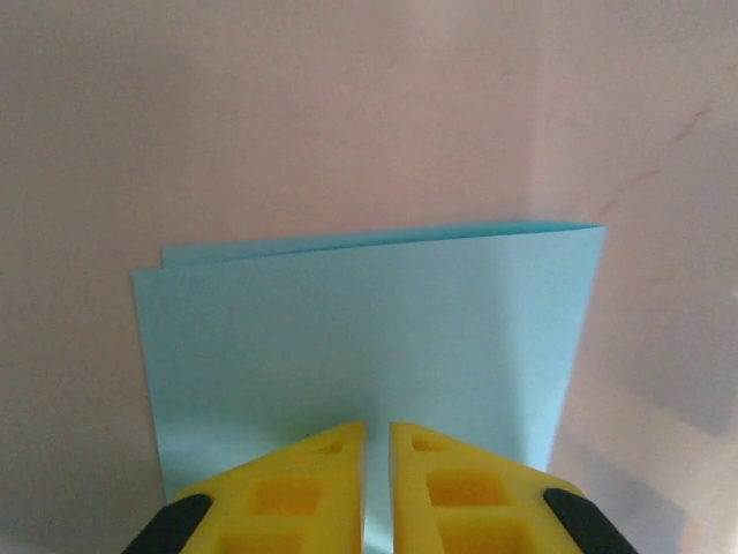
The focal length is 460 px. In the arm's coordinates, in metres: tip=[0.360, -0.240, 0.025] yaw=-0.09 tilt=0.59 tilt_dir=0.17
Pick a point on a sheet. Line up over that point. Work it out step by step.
Sheet: at (369, 335)
Going straight down, the gripper lands at: (366, 434)
Gap right in the image ≈ 0.001 m
Gap up in the image ≈ 0.023 m
Image right, in the arm's axes = (cos(yaw), sin(yaw)) = (cos(-0.09), sin(-0.09)) = (0.996, -0.090)
Image up, in the arm's axes = (-sin(yaw), cos(yaw)) = (0.090, 0.996)
Move = gap right · image right + gap up · image up = 0.001 · (0.996, -0.090) + 0.023 · (0.090, 0.996) = (0.003, 0.023) m
Target = tip + move = (0.360, -0.240) + (0.003, 0.023) = (0.363, -0.217) m
Length of the move = √(0.003² + 0.023²) = 0.023 m
Lined up already (within 0.02 m)? 0.023 ≥ 0.02, so no
